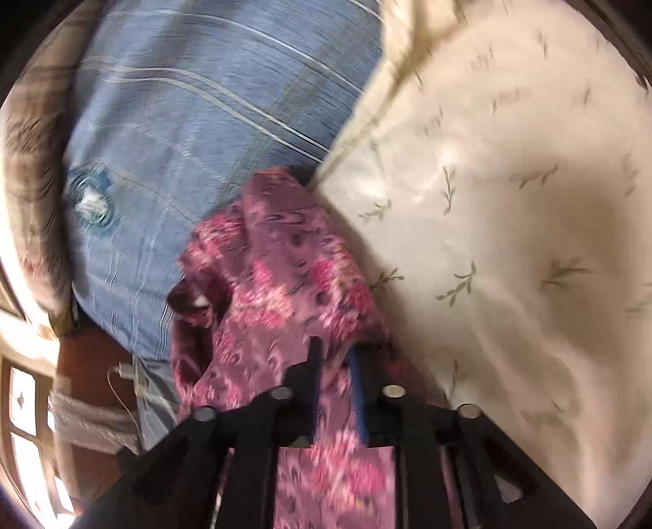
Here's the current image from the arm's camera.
depth at the point at (432, 206): 135 mm
extra depth of the point at (157, 280) over the point at (341, 372): 233 mm
the point at (451, 377) camera distance: 107 mm
range to the point at (454, 196): 124 mm
